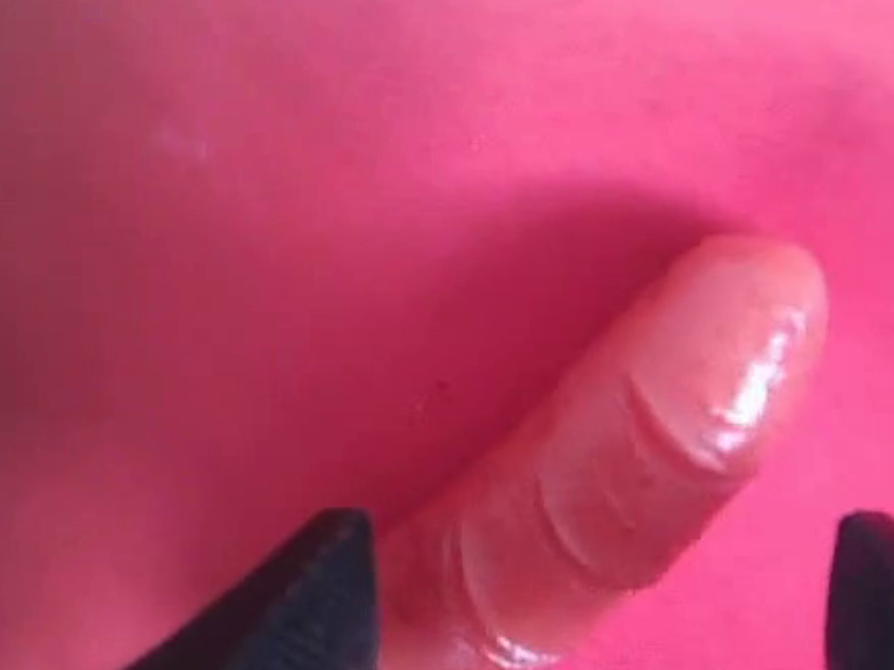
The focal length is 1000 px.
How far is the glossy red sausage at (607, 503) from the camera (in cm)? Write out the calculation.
True size ≈ 2.6 cm
Endpoints: (527, 418), (669, 569)
Size in pixels = √((669 - 527)² + (569 - 418)²) = 207 px
Distance = focal length × true size / size in pixels = 1000 × 2.6 / 207 = 12.6 cm
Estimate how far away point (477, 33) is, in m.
0.125
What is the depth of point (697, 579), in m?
0.148
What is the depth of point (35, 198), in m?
0.131
